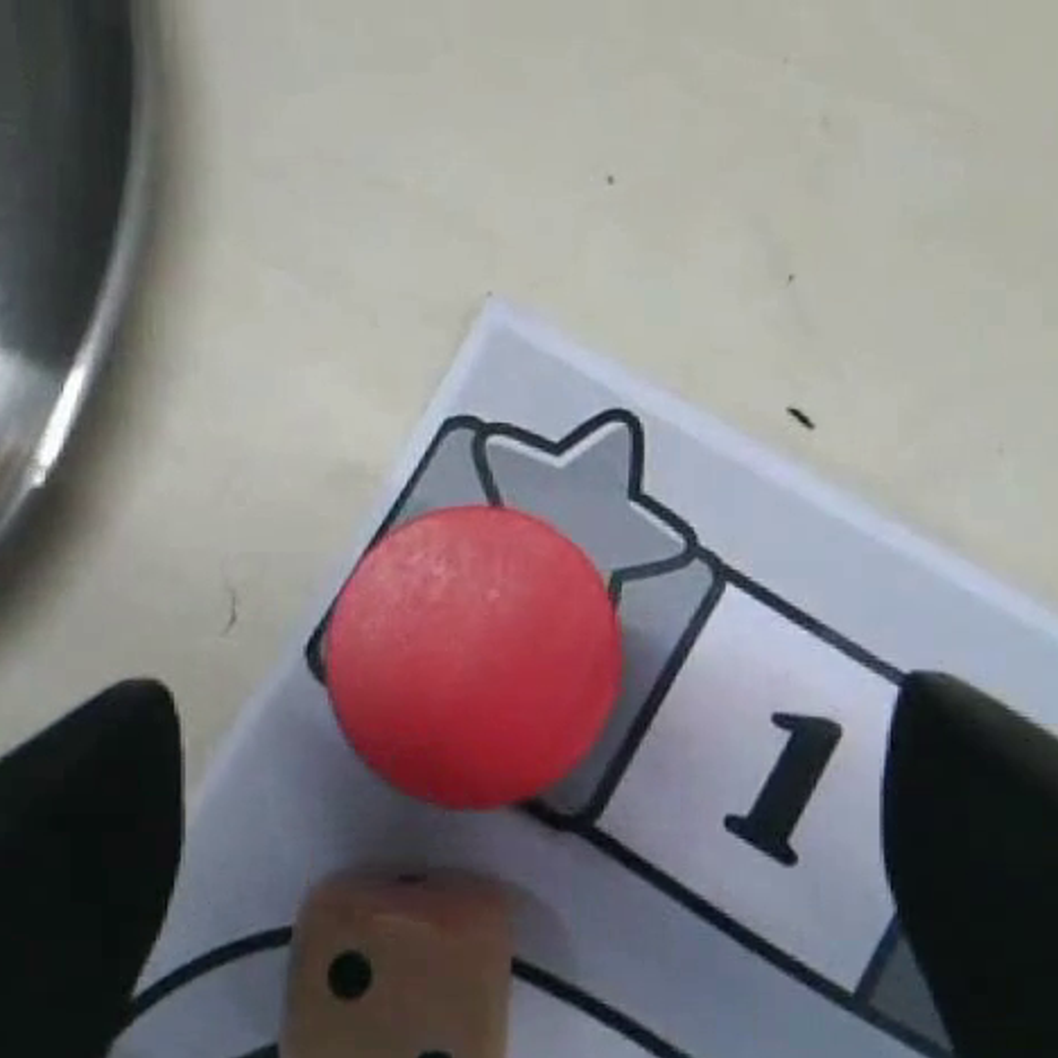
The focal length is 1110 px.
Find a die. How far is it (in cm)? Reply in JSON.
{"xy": [401, 955], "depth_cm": 14.5}
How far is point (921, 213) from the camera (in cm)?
19.0
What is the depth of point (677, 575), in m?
0.181
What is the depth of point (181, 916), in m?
0.174
